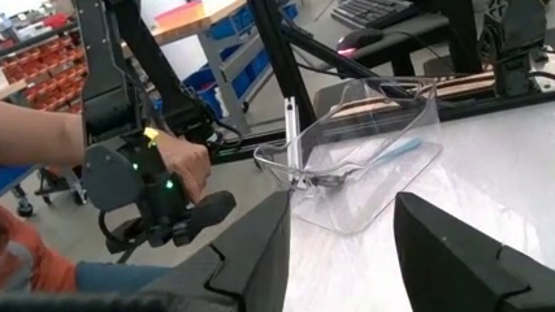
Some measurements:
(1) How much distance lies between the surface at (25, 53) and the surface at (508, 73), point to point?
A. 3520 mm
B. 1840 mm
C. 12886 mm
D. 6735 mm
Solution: A. 3520 mm
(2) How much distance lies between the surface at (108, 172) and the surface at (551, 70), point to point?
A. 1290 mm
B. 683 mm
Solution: B. 683 mm
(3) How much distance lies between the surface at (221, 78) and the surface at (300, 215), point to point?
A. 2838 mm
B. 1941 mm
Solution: B. 1941 mm
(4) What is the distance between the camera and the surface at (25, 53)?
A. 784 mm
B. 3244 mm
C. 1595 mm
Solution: B. 3244 mm
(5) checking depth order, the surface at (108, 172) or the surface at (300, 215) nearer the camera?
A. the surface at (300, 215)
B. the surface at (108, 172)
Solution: B. the surface at (108, 172)
